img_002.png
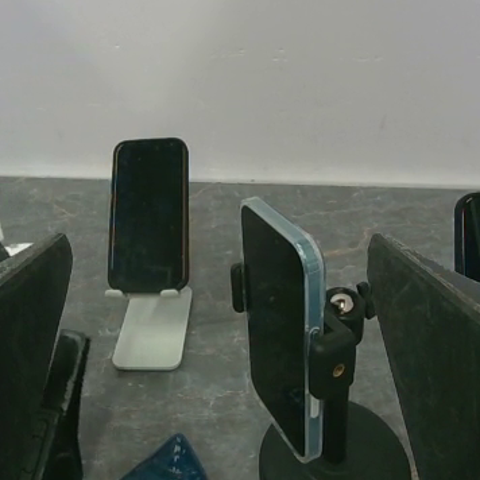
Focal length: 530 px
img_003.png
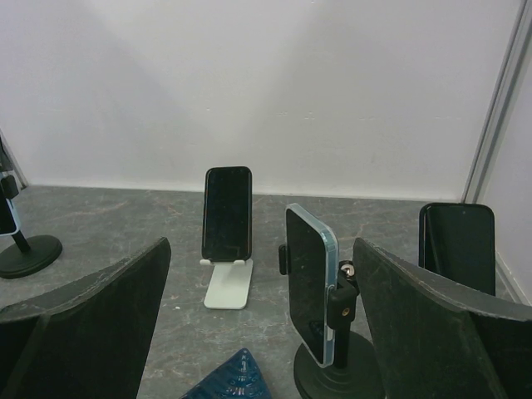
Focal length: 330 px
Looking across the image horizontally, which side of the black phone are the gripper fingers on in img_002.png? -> right
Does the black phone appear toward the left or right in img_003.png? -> right
